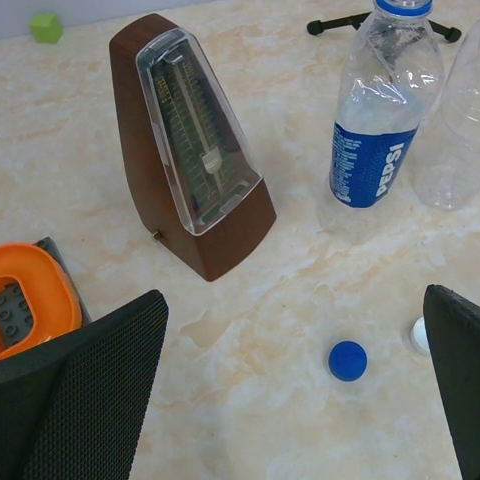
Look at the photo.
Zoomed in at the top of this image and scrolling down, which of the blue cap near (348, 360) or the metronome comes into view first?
the metronome

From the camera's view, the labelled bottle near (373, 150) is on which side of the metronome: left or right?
right

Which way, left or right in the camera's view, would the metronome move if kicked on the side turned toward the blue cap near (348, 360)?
left

